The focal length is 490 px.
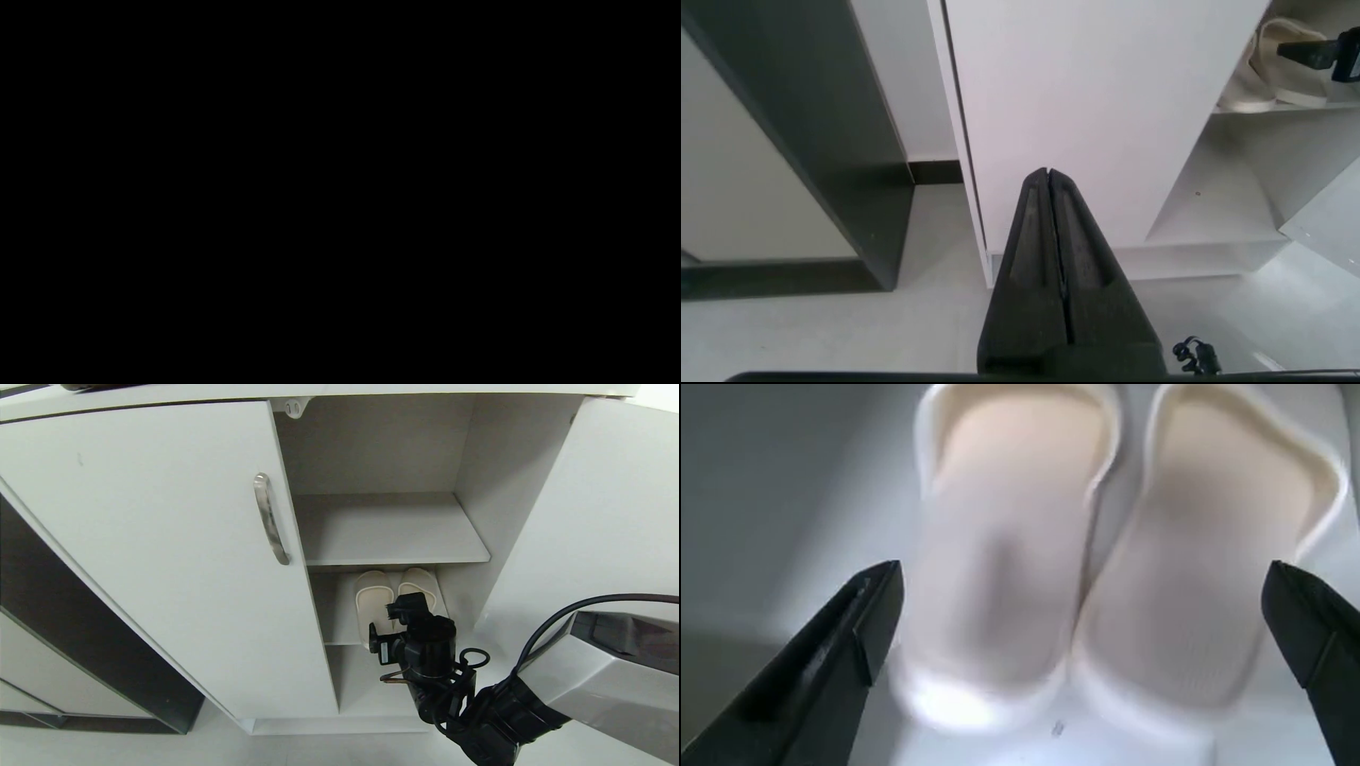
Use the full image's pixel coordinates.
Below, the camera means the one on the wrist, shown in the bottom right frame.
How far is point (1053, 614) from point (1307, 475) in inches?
5.01

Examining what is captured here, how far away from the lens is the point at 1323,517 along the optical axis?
0.197 meters

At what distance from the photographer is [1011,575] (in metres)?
0.197

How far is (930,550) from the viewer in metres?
0.206

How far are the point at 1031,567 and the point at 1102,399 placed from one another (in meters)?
0.081

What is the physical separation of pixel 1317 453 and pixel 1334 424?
2.1 centimetres

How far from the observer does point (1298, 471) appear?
20.7cm

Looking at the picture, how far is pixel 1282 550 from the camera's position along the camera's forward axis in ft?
0.639

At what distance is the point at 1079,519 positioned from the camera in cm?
20.7

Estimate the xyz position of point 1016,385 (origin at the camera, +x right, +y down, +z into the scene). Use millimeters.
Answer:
(-1, -86, 228)

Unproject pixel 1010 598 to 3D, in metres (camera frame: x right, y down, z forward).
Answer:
(-0.004, 0.009, 0.193)

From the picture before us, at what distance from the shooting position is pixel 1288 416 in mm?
198

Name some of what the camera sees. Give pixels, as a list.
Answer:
- slippers (1011, 498)

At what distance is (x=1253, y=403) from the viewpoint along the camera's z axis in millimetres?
202

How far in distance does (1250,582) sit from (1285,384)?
93mm
